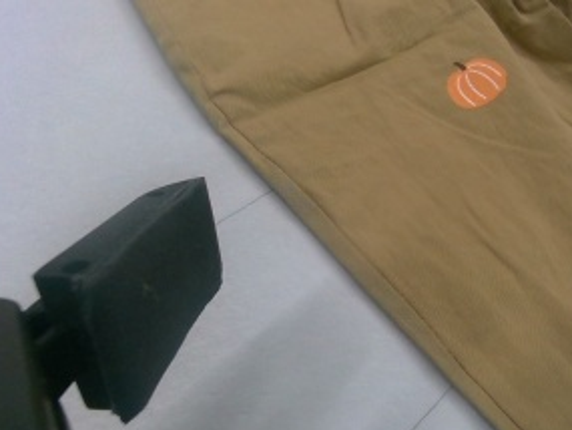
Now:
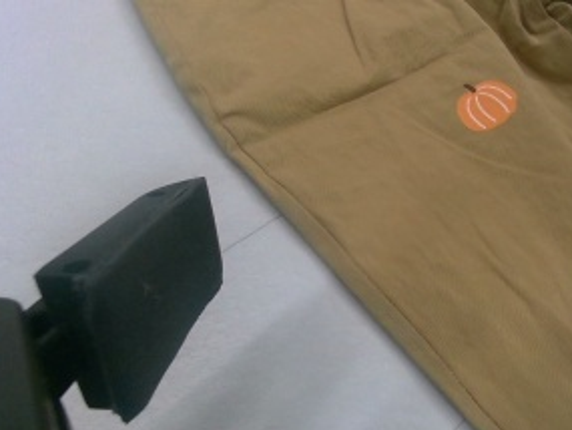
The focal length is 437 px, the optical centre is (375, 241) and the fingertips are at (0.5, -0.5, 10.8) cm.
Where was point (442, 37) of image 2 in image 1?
[432, 15]
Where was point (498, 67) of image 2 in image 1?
[488, 45]
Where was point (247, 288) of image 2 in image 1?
[243, 268]
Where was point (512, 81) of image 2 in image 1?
[502, 59]
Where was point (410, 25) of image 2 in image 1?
[400, 3]
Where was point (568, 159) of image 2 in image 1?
[558, 135]
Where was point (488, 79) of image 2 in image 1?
[478, 57]
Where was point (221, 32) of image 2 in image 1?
[211, 12]
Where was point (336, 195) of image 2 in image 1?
[325, 170]
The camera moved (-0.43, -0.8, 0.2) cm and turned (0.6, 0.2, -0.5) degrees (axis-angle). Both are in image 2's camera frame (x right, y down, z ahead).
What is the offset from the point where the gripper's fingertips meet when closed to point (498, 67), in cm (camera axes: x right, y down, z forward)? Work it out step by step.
In image 1: (488, 45)
Lens distortion: small
With the camera's turn undone = (488, 45) rotated by (-0.6, -0.2, 0.5) degrees = (488, 52)
Disparity in y = 52 - 67 = -15 px
Pixels from centre = 52 - 241 = -189 px
Depth = (focal length × move down - pixels from centre × move ahead) / disparity = (437 × (-0.8) - (-189) × 0.2) / (-15) = (-349.6 - (-37.8)) / (-15) = -311.8 / (-15) = 20.8 cm
Right of the camera = (x - centre x) × depth / focal length = (498 - 375) × 20.8 / 437 = 5.9 cm
Down from the camera = (y - centre y) × depth / focal length = (67 - 241) × 20.8 / 437 = -8.3 cm
Offset = (right, down, depth) - fingertips = (5.9, -8.3, 20.8) - (0.5, -0.5, 10.8) = (5.4, -7.8, 10.0) cm
Would the fingertips close on that exact spot? no
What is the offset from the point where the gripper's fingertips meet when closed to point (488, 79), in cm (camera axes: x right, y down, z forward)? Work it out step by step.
In image 1: (478, 57)
Lens distortion: small
With the camera's turn undone = (478, 57) rotated by (-0.6, -0.2, 0.5) degrees = (478, 63)
Disparity in y = 63 - 79 = -16 px
Pixels from centre = 63 - 241 = -178 px
Depth = (focal length × move down - pixels from centre × move ahead) / disparity = (437 × (-0.8) - (-178) × 0.2) / (-16) = (-349.6 - (-35.6)) / (-16) = -314 / (-16) = 19.6 cm
Right of the camera = (x - centre x) × depth / focal length = (488 - 375) × 19.6 / 437 = 5.1 cm
Down from the camera = (y - centre y) × depth / focal length = (79 - 241) × 19.6 / 437 = -7.3 cm
Offset = (right, down, depth) - fingertips = (5.1, -7.3, 19.6) - (0.5, -0.5, 10.8) = (4.6, -6.8, 8.8) cm
Would the fingertips close on that exact spot? no
